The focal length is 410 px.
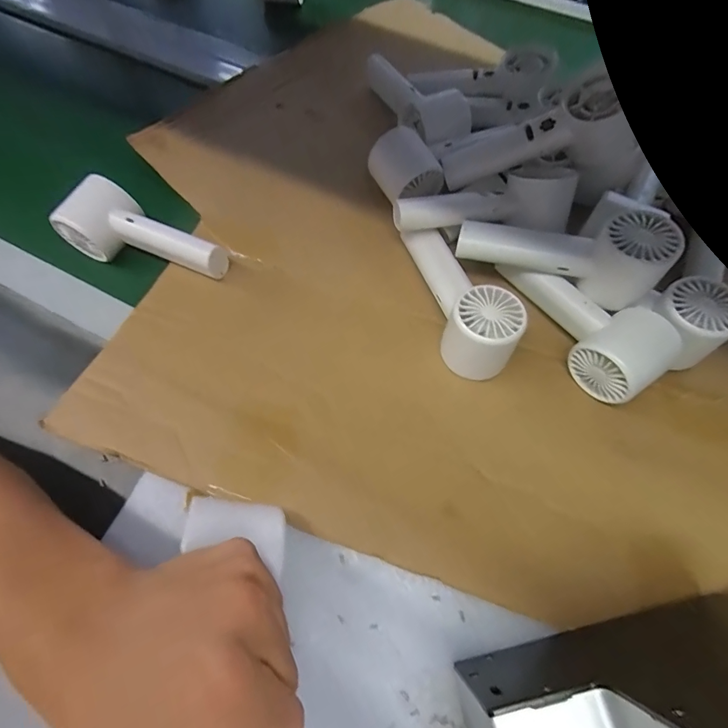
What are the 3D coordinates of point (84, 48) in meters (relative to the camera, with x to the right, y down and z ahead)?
(-0.398, -0.449, 0.576)

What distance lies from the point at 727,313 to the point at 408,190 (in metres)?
0.273

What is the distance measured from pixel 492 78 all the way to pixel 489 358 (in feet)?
1.130

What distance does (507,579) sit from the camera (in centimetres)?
27.3

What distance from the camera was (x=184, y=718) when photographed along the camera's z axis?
0.134 meters

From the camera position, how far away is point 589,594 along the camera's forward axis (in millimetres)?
268

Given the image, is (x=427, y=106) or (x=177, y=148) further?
(x=177, y=148)

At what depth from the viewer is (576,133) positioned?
33.8cm

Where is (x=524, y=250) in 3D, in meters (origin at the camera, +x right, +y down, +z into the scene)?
(0.133, -0.095, 0.337)

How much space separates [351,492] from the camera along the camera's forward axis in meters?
0.296

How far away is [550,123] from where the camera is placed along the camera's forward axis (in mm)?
347

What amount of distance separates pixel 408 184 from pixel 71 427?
0.340 metres

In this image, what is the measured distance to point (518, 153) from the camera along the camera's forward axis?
357 millimetres

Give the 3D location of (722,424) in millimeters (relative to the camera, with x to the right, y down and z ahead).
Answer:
(290, 49, 328)

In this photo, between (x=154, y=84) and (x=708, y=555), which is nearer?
(x=708, y=555)

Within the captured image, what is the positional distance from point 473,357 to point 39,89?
752mm

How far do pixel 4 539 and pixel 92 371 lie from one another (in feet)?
0.499

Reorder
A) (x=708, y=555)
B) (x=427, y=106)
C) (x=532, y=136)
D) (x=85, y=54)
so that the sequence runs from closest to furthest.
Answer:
(x=708, y=555), (x=532, y=136), (x=427, y=106), (x=85, y=54)

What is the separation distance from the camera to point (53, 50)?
1.954 ft

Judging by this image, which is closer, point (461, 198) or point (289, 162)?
point (461, 198)

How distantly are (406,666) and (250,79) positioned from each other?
23.81 inches

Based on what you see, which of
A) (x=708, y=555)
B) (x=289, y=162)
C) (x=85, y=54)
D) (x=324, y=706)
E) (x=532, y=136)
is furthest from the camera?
(x=85, y=54)

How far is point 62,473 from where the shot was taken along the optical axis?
30.8cm
